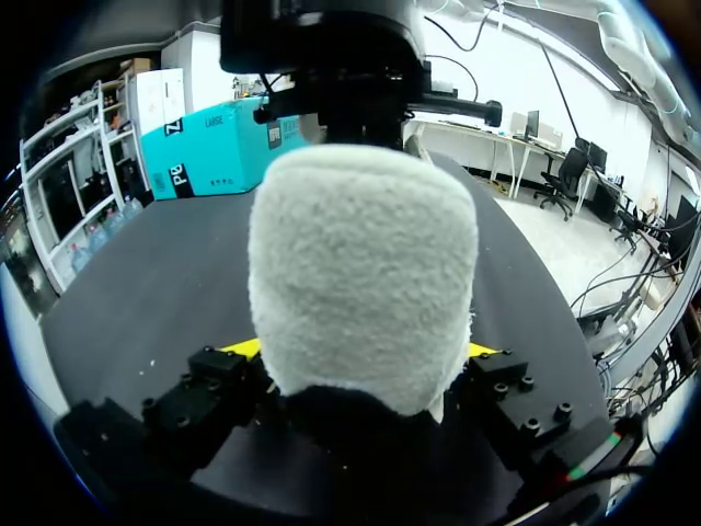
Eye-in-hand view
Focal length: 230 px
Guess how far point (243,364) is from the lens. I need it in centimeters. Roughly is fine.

Its depth is about 7 cm.

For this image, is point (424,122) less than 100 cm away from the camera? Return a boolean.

False

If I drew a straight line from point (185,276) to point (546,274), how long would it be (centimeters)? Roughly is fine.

My estimate is 37 cm.

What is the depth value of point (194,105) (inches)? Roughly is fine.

I'd say 83 in.

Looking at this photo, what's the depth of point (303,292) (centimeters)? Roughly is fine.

Point (303,292) sits about 5 cm away.

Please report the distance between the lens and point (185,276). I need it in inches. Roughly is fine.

I'd estimate 7 in.

